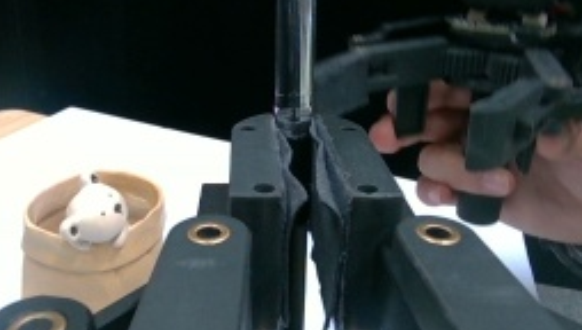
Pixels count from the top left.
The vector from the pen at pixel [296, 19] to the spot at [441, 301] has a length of six centimetres.
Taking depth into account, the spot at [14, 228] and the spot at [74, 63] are ninety-four centimetres apart.
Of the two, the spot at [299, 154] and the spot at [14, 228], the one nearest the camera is the spot at [299, 154].
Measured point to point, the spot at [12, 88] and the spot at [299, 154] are one hundred forty-three centimetres apart.
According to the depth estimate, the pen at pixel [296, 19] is ten centimetres from the camera.
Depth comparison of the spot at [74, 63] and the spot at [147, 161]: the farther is the spot at [74, 63].
